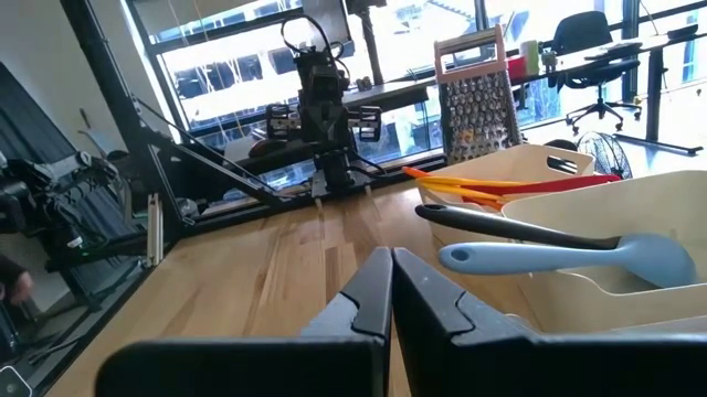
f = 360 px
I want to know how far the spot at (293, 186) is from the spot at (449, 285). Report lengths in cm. 84.0
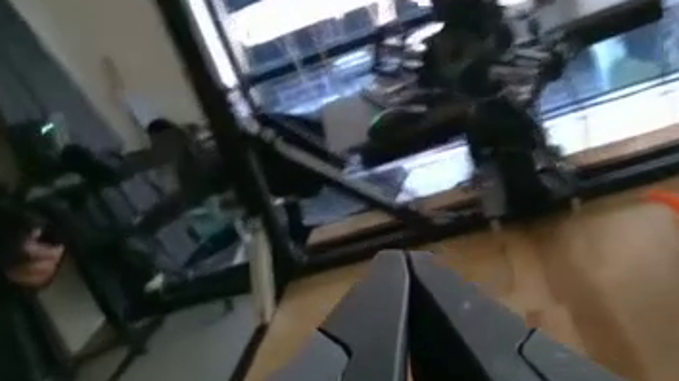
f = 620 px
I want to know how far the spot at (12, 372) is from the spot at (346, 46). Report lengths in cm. 262.6
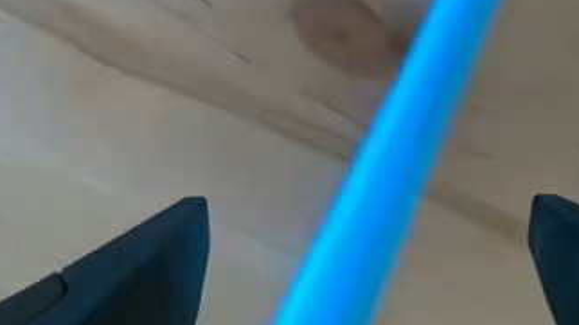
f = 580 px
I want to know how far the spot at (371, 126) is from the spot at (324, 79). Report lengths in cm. 1.7
